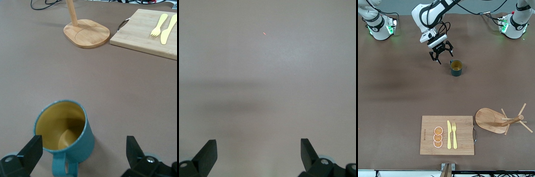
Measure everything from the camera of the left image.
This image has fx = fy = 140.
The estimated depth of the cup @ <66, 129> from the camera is 30.3 centimeters.
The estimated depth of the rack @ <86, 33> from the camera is 53.2 centimeters.
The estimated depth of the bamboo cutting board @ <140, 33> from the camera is 46.2 centimeters.
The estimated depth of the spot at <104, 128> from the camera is 29.5 centimeters.
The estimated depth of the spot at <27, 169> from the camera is 12.2 centimeters.
